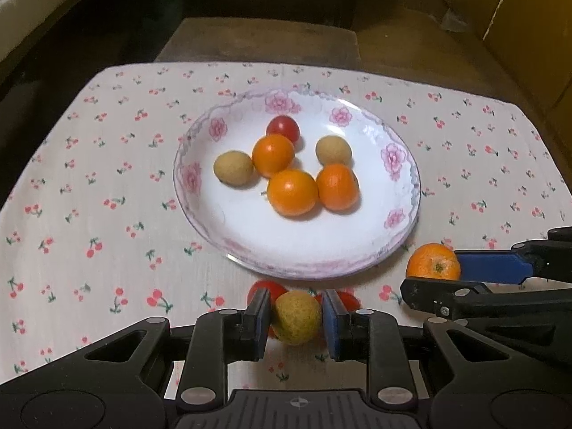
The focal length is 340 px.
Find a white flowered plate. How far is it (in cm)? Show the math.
Location: (318, 246)
Endpoints: (176, 156), (417, 213)
Apparent size = √((417 − 176)² + (213 − 156)²) = 248 px
True size ≈ 17.9 cm
Distance = focal length × true size ÷ apparent size = 340 × 17.9 ÷ 248 = 24.5 cm
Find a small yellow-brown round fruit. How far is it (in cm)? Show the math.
Location: (233, 169)
Endpoints: (229, 184), (237, 151)
Apparent size = √((237 − 229)² + (184 − 151)²) = 34 px
True size ≈ 2.6 cm
Distance = focal length × true size ÷ apparent size = 340 × 2.6 ÷ 34 = 26.0 cm
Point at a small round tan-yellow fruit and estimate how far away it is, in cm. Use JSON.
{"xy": [295, 318], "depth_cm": 14.2}
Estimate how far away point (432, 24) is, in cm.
115.2
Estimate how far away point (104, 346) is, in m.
0.08
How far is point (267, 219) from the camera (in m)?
0.24
